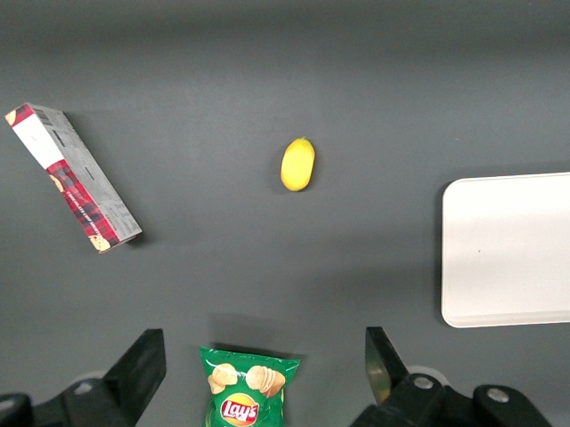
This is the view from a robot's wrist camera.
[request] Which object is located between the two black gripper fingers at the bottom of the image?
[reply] The green Lay's bag is between the two black gripper fingers.
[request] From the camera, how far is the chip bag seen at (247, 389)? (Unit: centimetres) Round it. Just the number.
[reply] 59
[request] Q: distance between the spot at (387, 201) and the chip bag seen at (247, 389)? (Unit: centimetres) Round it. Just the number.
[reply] 40
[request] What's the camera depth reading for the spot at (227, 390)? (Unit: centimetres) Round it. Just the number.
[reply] 59
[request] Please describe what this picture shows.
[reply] The picture shows a dark grey surface holding a box with a red plaid pattern, a small yellow object resembling a lemon, a white rounded rectangular item and a green Lay's bag, with black gripper fingers visible at the bottom edge.
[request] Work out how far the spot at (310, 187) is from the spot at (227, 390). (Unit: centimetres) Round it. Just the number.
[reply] 38
